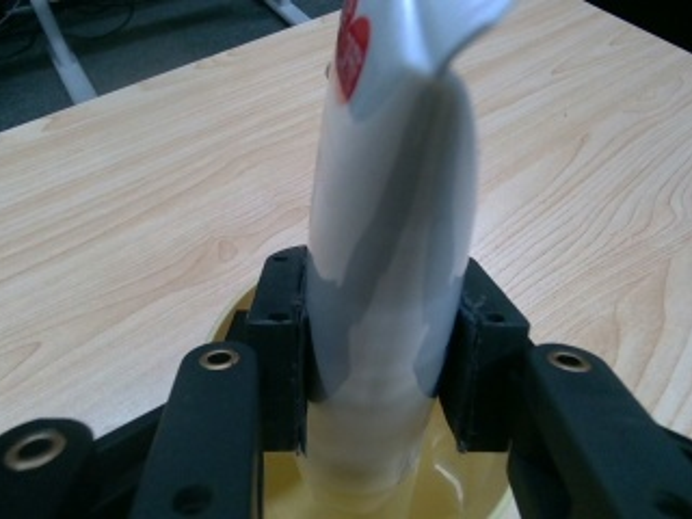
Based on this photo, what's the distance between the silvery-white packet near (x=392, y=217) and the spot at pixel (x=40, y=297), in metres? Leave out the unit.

0.246

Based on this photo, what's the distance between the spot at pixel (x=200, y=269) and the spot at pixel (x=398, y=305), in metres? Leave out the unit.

0.205

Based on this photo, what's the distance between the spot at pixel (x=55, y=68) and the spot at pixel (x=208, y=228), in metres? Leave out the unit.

1.486

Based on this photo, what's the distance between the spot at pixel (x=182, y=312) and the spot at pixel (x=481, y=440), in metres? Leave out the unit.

0.191

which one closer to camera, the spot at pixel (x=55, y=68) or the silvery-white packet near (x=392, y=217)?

silvery-white packet near (x=392, y=217)

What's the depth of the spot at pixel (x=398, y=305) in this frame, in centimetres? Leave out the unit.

7.1

